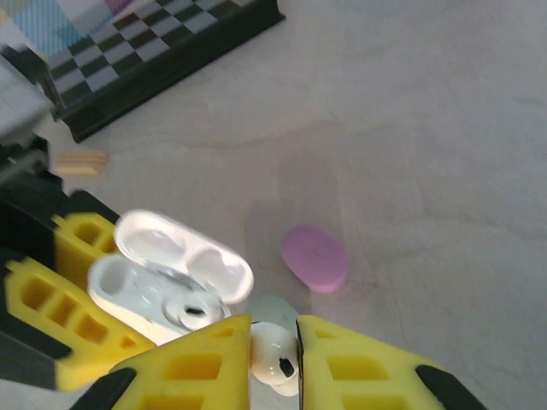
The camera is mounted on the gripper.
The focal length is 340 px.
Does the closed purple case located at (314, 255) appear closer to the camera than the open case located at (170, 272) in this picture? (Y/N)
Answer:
N
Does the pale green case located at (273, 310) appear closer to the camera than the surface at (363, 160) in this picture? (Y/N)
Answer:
Y
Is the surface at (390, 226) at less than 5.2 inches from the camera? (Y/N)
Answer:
N
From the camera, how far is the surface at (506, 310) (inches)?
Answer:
Around 9.3 inches.
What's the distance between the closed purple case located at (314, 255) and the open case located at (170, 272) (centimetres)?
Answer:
14.6 centimetres or so.
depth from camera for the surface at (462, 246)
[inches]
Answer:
Estimated at 10.5 inches.
